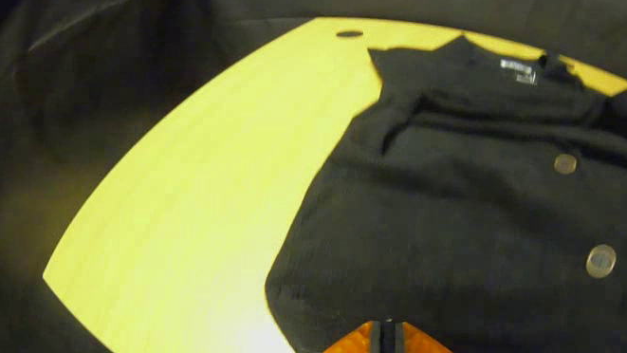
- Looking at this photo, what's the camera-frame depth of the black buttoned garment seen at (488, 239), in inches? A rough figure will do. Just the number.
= 7
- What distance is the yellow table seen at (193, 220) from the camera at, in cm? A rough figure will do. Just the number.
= 25
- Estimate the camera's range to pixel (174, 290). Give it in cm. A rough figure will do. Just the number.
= 20
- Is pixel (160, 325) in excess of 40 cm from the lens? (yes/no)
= No
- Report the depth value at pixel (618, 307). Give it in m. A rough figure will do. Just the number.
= 0.11
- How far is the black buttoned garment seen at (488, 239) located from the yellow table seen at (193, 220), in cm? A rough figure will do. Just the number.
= 24
